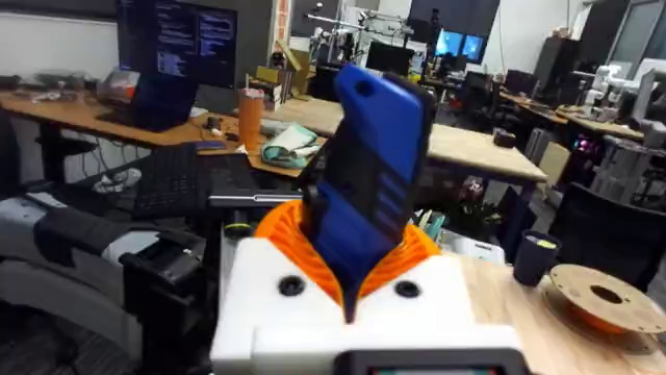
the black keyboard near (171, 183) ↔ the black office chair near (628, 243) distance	1.734 m
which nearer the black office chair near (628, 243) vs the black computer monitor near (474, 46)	The black office chair
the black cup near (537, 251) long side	0.111 m
